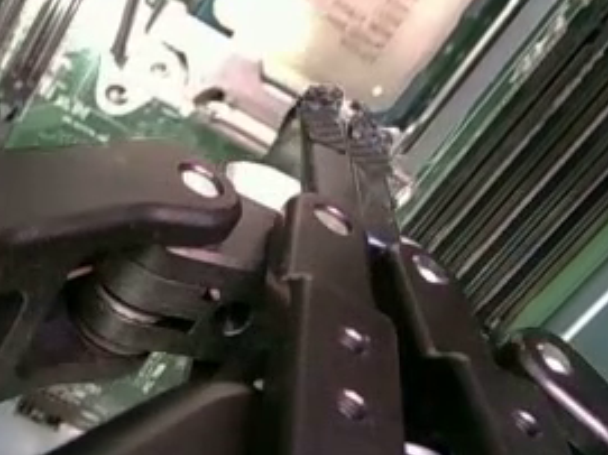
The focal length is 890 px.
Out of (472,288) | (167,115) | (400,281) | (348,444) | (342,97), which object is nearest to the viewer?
(348,444)

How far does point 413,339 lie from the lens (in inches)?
4.31

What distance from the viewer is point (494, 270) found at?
0.702 feet

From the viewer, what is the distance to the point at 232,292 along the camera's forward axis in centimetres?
11.5

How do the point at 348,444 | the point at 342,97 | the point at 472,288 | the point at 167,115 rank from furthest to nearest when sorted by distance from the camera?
the point at 472,288
the point at 167,115
the point at 342,97
the point at 348,444

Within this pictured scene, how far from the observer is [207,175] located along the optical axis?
11.9 centimetres

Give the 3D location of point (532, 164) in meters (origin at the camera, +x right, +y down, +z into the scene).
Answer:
(0.050, -0.014, 0.200)

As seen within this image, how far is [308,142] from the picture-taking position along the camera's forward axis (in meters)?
0.148

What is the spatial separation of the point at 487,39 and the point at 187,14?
61mm

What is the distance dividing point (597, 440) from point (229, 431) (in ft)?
0.165

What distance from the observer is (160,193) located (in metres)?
0.107

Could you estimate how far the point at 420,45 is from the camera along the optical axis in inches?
7.05

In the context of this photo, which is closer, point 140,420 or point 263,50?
point 140,420

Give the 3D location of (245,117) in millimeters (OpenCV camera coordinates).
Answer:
(-13, -23, 189)

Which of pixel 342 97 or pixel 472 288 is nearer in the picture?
pixel 342 97

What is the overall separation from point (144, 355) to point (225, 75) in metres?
0.087

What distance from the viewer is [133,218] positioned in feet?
0.330

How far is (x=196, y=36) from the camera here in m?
0.178

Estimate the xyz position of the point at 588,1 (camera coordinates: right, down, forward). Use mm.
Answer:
(57, -46, 182)

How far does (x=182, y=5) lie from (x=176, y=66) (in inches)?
0.50

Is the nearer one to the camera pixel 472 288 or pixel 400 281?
pixel 400 281

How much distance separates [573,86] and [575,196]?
27 millimetres

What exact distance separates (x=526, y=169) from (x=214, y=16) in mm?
77
